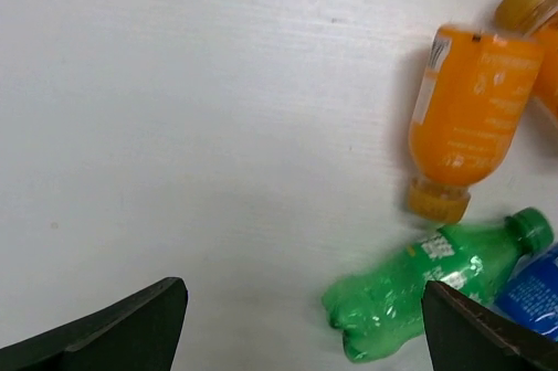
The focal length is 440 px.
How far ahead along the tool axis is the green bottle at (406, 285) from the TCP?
Approx. 73 millimetres
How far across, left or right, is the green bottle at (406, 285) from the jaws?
62 millimetres to the right
